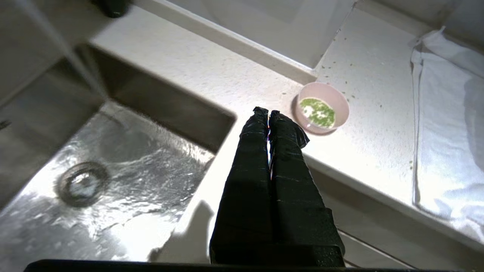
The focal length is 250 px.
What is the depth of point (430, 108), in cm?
63.5
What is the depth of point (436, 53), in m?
0.712
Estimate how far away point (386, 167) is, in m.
0.536
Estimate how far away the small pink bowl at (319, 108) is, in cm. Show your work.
Physical span ≈ 12.0 cm
Edge pixels: (298, 94), (342, 124)
Span in the image = sqrt((342 - 298)^2 + (124 - 94)^2) = 53 px
Depth = focal length * physical span / span in the image = 250 * 12.0 / 53 = 56.6 cm
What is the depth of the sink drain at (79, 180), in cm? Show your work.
Physical span ≈ 11.0 cm
Edge pixels: (68, 169), (98, 198)
Span in the image = sqrt((98 - 68)^2 + (198 - 169)^2) = 42 px
Depth = focal length * physical span / span in the image = 250 * 11.0 / 42 = 65.5 cm
